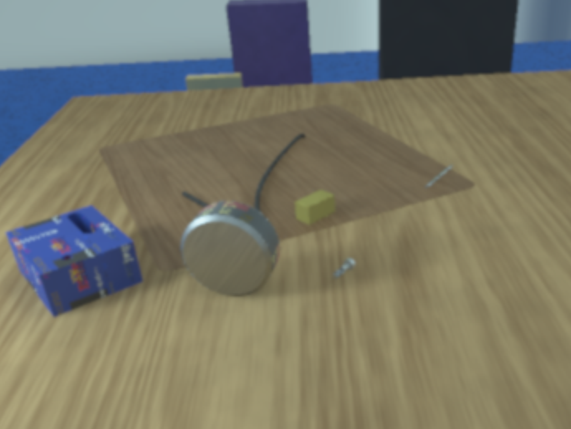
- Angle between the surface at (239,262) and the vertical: 0°
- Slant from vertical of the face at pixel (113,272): 0°
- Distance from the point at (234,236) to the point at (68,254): 15.8 centimeters
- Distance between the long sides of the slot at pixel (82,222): 1.4 centimeters
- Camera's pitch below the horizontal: 27°
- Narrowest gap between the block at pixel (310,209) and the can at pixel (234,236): 11.3 centimeters
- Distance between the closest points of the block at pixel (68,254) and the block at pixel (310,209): 18.5 centimeters
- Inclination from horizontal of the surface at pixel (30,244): 1°
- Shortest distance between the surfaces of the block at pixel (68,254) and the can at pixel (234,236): 5.3 centimeters
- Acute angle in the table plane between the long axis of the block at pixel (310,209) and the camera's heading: 50°
